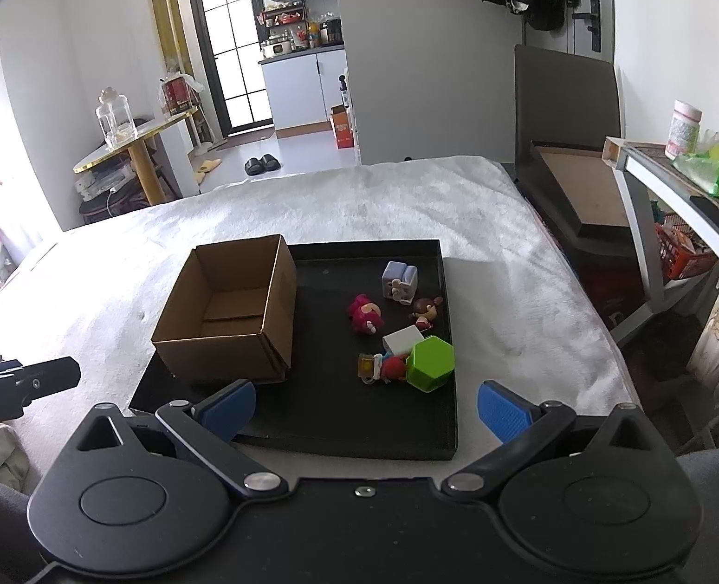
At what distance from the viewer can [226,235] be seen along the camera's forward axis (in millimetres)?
737

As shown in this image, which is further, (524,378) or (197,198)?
(197,198)

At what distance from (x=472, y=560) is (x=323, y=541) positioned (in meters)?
0.023

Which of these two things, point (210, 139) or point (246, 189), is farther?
point (210, 139)

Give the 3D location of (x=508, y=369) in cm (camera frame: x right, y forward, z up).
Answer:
(18.1, 38.6, -9.4)

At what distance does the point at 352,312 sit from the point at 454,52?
1585mm

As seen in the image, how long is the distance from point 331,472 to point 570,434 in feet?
1.022

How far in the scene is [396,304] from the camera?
19.53 inches

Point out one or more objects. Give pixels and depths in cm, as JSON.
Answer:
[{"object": "white cube", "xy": [403, 339], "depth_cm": 42.6}, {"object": "empty open cardboard box", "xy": [231, 314], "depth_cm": 50.7}, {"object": "red-and-yellow toy", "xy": [379, 367], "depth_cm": 39.6}, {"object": "green hexagonal block", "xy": [431, 363], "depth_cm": 35.8}, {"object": "dark framed board", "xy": [579, 193], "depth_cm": 63.8}, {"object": "black tray", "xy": [338, 425], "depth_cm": 36.8}]

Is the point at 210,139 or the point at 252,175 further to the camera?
the point at 210,139

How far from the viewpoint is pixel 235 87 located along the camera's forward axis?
9.537 ft

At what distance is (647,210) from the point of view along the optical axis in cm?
40.1

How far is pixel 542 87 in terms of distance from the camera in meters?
0.766

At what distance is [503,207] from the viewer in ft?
2.136

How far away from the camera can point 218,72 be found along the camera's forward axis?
276.8 cm

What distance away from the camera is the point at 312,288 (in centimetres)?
54.3

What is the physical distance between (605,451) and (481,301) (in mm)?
439

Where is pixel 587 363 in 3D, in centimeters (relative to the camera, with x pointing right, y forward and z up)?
(28.8, 36.1, -8.9)
